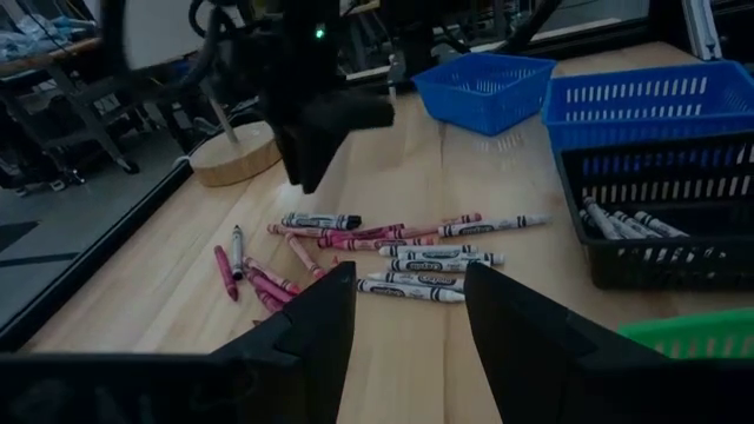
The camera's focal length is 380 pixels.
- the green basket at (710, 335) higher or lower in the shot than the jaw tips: lower
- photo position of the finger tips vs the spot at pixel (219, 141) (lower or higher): lower
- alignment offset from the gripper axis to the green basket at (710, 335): 13 cm to the right; 5 cm down
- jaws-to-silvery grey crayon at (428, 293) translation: 2 cm to the right; 9 cm down; 14 cm forward
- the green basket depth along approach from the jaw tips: 4 cm
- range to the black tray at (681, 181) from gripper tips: 28 cm
